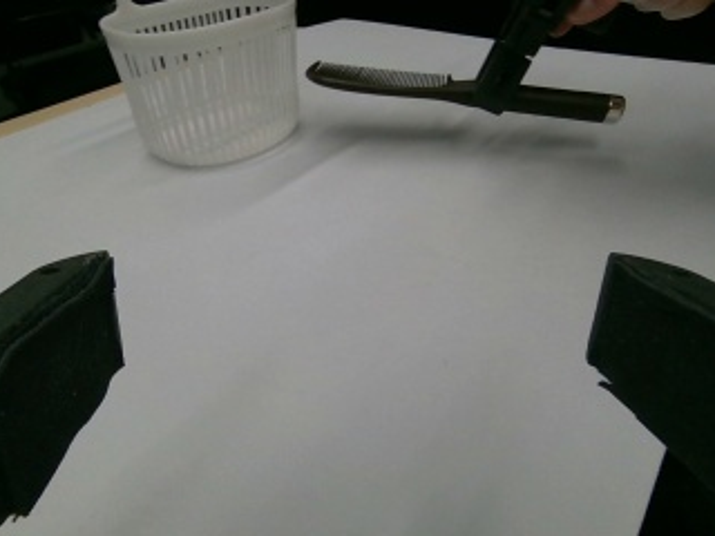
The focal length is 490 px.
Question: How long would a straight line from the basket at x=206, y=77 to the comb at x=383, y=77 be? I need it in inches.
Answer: 5.0 inches.

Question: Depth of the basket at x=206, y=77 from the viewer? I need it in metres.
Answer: 0.299 metres.

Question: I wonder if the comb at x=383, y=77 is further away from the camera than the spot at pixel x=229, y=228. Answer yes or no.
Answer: Yes.

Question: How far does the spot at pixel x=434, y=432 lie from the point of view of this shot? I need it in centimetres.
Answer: 18.5 centimetres.

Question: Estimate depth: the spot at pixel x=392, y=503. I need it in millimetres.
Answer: 163 millimetres.

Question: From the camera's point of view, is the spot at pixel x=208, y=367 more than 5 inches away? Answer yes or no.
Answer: Yes.

